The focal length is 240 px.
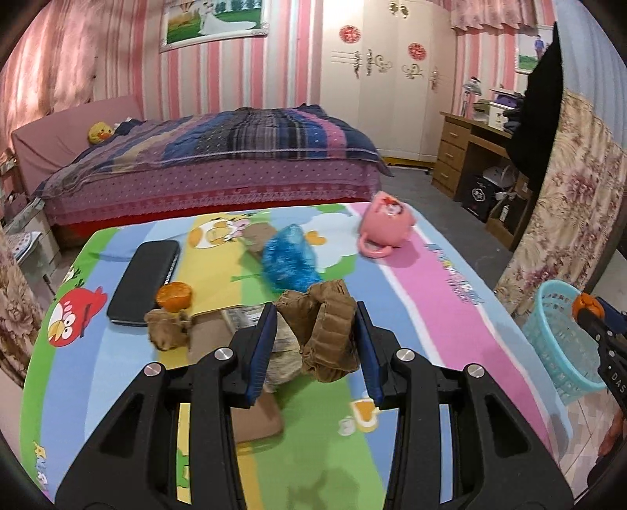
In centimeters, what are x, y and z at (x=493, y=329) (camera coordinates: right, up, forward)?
(23.4, -10.4, 23.8)

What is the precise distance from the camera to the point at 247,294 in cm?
28.5

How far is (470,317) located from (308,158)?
908mm

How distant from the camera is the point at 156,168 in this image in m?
0.886

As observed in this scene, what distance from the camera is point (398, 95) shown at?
204.0 cm

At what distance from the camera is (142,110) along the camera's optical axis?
2091mm

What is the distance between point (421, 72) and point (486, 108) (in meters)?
0.845

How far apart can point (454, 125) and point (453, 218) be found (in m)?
0.856

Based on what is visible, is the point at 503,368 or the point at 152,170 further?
the point at 152,170

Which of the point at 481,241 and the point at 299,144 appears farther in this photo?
the point at 481,241

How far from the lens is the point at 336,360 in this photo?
9.6 cm

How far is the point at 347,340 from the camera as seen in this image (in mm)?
98

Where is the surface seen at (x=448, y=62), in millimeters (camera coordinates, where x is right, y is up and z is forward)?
(1526, 2118, 1800)

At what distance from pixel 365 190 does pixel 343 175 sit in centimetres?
12.3

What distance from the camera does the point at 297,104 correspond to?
2.518 metres

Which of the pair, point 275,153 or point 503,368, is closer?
point 503,368

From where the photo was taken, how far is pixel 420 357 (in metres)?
0.071

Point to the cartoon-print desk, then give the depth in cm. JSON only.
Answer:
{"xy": [431, 298], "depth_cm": 28.4}
